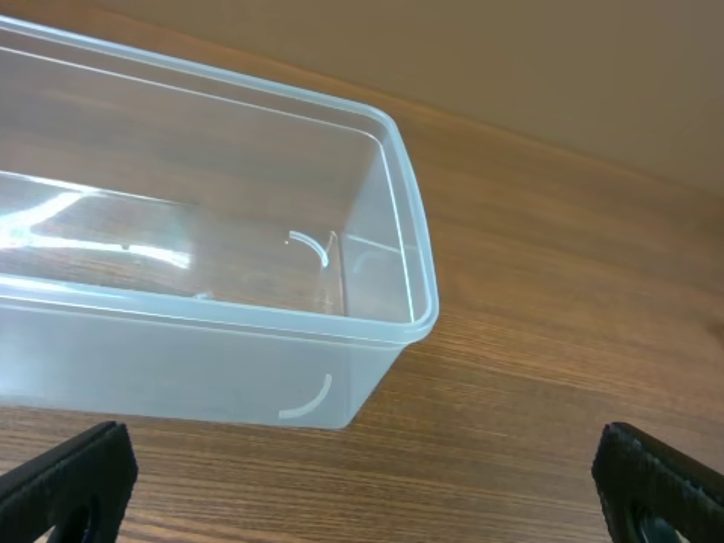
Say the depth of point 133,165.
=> about 0.322 m
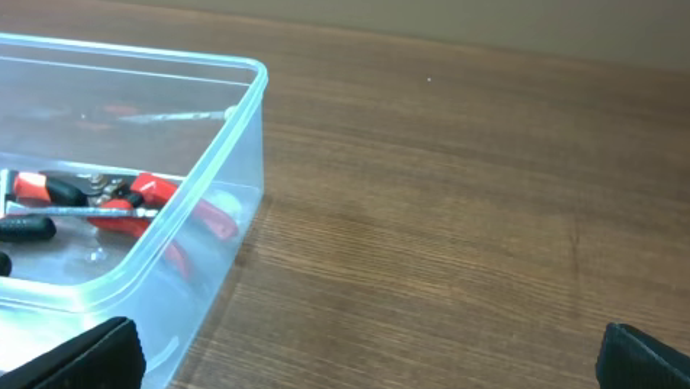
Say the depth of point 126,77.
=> about 0.316 m
